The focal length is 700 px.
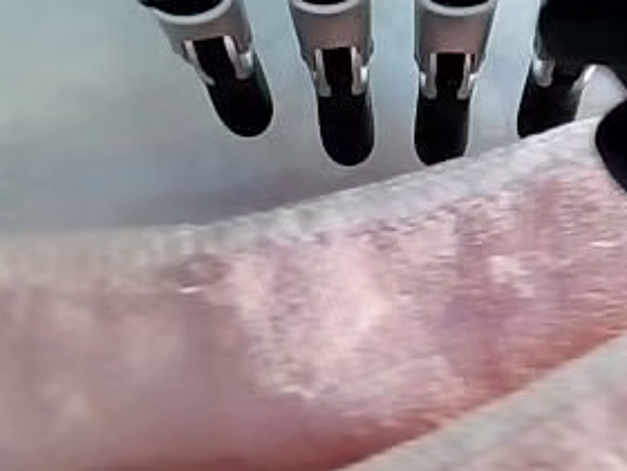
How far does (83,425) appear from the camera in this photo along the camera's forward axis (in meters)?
0.164

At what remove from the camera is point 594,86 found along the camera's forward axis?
0.579ft

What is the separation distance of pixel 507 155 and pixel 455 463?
0.218 feet

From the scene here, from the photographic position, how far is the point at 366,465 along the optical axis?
0.145 m

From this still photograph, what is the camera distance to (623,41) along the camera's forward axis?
0.187 ft

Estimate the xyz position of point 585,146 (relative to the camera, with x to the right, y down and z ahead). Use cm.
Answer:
(5.9, -1.9, 14.7)

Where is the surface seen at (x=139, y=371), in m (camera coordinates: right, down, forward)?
(-0.037, 0.030, 0.160)

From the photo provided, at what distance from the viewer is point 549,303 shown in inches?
5.86

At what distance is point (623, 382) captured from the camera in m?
0.140

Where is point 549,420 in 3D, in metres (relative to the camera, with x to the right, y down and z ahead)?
(0.050, 0.039, 0.141)

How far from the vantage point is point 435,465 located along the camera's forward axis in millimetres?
142

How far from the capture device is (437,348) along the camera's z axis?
0.498 feet

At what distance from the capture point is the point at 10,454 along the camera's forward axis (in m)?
0.169
